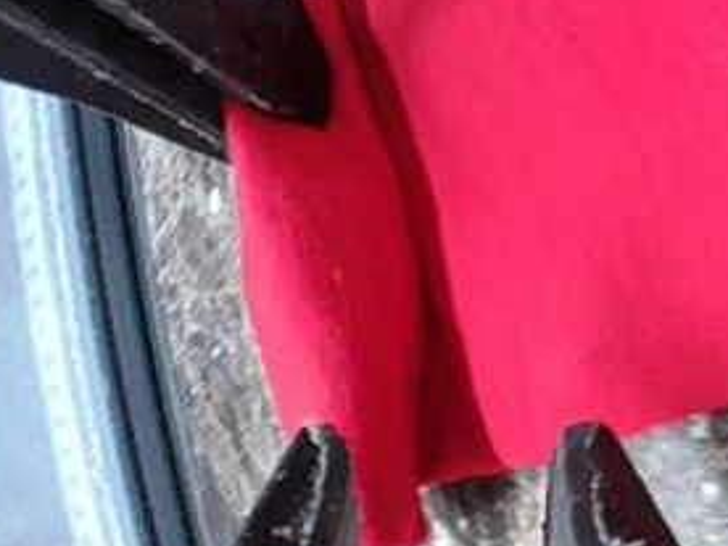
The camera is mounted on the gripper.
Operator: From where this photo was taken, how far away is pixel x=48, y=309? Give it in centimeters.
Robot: It's about 30.4 cm away.
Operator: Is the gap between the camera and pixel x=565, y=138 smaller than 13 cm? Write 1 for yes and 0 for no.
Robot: 1
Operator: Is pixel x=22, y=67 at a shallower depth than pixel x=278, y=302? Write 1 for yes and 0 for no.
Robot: 1
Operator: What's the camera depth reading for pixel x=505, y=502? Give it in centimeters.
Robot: Roughly 12.8 cm.
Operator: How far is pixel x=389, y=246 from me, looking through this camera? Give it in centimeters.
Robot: It's about 12.4 cm away.
